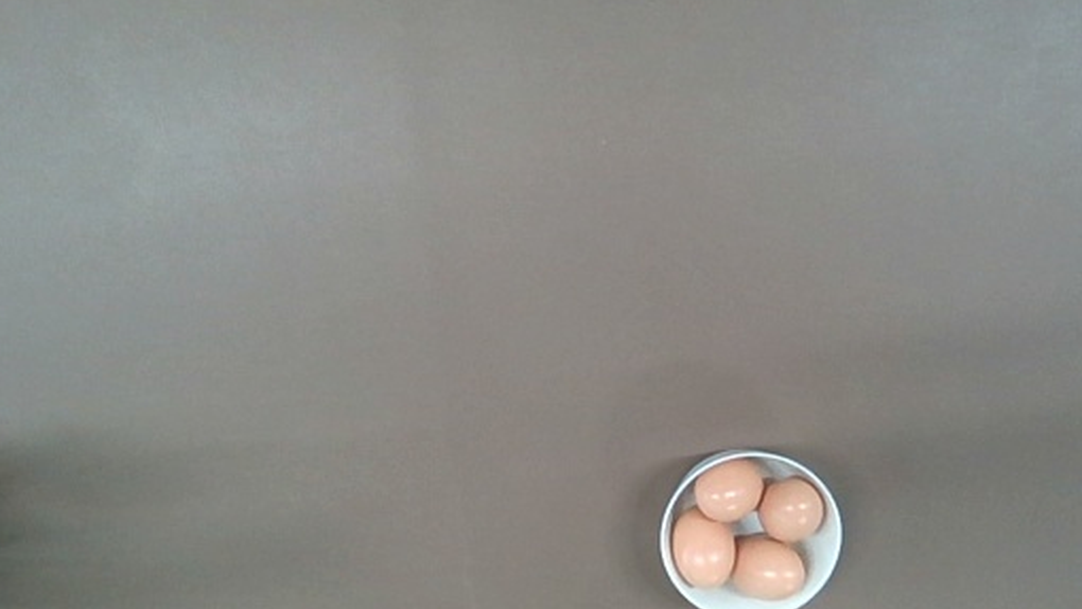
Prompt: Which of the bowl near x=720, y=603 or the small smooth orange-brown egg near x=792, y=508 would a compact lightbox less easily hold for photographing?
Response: The bowl.

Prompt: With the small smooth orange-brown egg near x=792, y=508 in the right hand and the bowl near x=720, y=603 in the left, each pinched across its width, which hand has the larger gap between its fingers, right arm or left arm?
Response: Left arm.

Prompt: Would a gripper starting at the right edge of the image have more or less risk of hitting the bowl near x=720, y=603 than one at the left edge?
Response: More.

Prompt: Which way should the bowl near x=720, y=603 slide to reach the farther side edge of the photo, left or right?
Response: Left.

